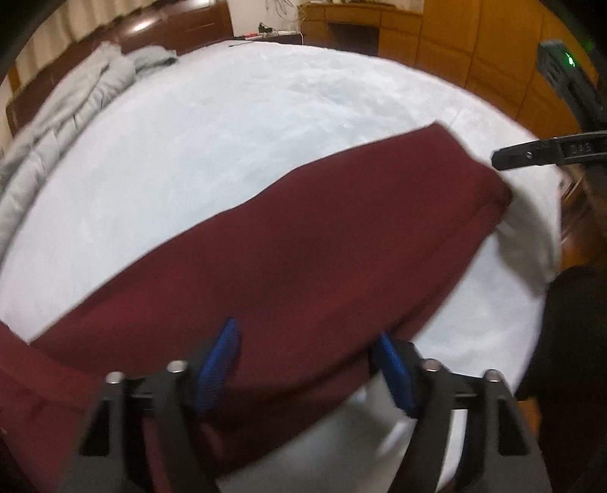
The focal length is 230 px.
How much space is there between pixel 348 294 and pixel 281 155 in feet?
0.532

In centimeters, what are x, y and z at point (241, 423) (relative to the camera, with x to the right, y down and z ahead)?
(-3.7, 9.9, 11.3)

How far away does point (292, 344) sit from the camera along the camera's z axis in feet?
0.426

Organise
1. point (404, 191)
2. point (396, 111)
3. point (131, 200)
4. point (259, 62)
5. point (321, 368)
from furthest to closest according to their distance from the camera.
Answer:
point (259, 62), point (396, 111), point (131, 200), point (404, 191), point (321, 368)

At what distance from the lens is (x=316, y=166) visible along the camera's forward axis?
0.653 ft

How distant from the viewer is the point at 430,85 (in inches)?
14.24

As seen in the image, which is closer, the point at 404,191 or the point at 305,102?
the point at 404,191

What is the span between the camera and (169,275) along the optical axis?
15.9 centimetres

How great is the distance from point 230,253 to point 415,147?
21.4cm

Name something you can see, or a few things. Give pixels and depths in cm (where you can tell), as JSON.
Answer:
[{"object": "grey quilt", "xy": [72, 110]}, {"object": "white bed", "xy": [235, 125], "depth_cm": 28.6}, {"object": "maroon pants", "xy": [288, 258], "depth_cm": 15.5}]

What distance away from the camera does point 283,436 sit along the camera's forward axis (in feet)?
0.363

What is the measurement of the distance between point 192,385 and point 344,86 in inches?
18.01

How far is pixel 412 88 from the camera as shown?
0.336 m

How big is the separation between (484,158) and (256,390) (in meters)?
0.352

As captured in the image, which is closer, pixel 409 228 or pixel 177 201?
pixel 409 228

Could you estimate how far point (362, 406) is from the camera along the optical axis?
0.117 metres

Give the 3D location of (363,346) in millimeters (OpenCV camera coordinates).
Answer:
(34, 50, 123)

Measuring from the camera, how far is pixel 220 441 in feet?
0.341
